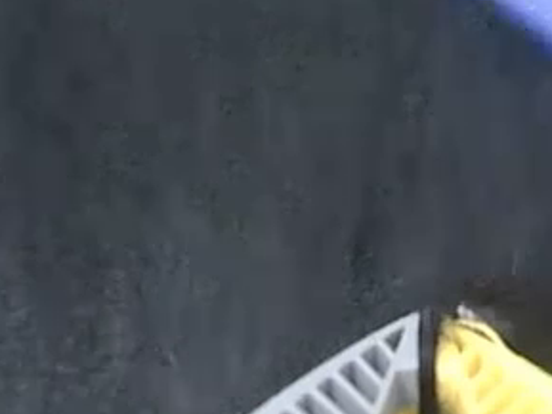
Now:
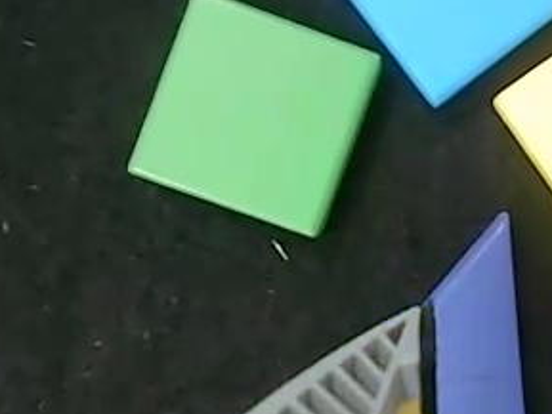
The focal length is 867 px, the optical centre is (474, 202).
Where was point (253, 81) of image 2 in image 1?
out of view
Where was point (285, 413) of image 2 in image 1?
on the gripper
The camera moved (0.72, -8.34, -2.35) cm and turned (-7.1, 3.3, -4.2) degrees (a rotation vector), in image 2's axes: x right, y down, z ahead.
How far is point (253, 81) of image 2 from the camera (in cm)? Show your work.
Match in image 1: out of view, so can't triangulate
Depth ≈ 15.0 cm
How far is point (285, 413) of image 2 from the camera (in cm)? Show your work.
Match in image 1: it moves with the camera, so can't triangulate
Depth ≈ 10.3 cm
